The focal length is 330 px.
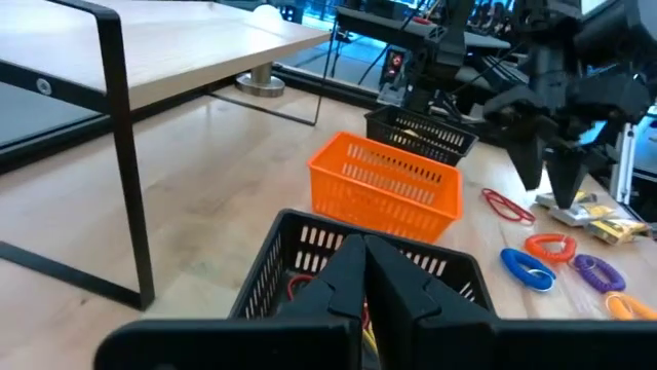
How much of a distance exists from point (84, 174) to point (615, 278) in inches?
22.34

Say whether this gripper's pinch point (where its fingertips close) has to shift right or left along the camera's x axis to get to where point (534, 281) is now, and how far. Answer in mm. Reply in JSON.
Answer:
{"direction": "right", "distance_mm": 186}

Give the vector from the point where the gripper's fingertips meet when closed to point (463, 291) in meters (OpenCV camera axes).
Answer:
(0.089, 0.058, 0.138)

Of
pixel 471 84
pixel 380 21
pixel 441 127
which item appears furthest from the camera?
pixel 380 21

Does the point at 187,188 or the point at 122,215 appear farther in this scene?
the point at 187,188

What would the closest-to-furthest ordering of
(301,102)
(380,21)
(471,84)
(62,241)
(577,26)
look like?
(62,241), (577,26), (301,102), (471,84), (380,21)

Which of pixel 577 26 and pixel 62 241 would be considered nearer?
pixel 62 241

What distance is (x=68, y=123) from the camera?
37.4 cm

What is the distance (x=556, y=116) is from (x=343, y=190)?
26.1cm

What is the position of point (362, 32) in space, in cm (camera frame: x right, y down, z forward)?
(10.8, -52.8, 112.3)

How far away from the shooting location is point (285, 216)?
10.00 inches

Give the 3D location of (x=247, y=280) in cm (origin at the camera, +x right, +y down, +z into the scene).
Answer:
(-4.9, 5.4, 19.4)

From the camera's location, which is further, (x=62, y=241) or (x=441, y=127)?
(x=441, y=127)

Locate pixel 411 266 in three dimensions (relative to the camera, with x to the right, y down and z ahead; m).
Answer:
(0.019, 0.019, 0.080)

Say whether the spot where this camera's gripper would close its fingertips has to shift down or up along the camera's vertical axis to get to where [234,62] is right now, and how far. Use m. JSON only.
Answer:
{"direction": "up", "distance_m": 0.113}

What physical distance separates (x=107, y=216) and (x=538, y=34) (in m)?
0.528

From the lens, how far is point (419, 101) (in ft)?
2.215

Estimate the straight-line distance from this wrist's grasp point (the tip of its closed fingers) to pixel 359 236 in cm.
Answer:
0.6

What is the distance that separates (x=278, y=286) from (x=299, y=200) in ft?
0.430

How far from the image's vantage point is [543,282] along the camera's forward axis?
318 mm

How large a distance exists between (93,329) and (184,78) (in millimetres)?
166

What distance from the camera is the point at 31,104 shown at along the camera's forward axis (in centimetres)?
39.8

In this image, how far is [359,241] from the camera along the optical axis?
100 millimetres

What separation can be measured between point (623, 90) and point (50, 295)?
52.6 centimetres

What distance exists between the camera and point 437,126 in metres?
0.549

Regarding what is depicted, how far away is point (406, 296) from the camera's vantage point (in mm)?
66

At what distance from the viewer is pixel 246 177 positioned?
39.2cm
